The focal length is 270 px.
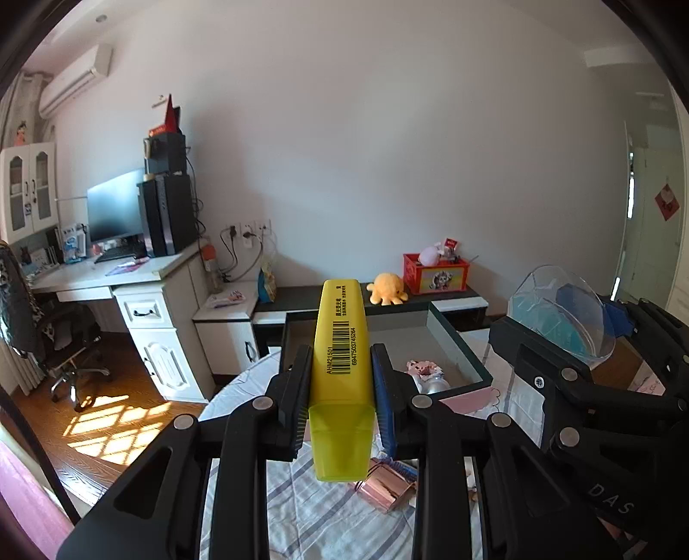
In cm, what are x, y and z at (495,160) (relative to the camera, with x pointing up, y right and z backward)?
(76.7, 97.6, -131.6)

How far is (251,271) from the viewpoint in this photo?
4.647 feet

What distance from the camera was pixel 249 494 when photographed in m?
0.043

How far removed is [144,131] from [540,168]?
2.593 m

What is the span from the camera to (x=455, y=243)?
1447 millimetres

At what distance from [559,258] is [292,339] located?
7.322ft

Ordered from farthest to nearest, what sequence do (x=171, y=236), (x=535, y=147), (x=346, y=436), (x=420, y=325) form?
(x=535, y=147), (x=171, y=236), (x=420, y=325), (x=346, y=436)

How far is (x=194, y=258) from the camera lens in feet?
3.839

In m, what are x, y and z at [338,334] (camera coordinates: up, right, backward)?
(-0.023, 0.000, -0.118)

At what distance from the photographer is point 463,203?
140.3 cm

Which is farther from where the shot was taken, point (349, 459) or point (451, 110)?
point (451, 110)

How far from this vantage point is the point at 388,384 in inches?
3.49

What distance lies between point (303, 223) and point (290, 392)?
1347 millimetres

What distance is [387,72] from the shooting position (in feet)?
3.596

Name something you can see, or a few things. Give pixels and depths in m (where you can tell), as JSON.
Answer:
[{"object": "office chair", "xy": [55, 336]}, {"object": "case", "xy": [560, 310]}, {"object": "yellow highlighter", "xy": [340, 358], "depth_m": 0.107}, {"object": "orange plush", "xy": [388, 289], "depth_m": 1.229}, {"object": "white desk", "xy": [128, 280], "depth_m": 0.845}, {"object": "dark-rimmed tray", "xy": [457, 345], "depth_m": 0.388}]

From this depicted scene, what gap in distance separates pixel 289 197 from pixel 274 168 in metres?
0.176

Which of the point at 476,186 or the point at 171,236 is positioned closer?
the point at 171,236

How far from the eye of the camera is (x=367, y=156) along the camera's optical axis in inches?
50.02
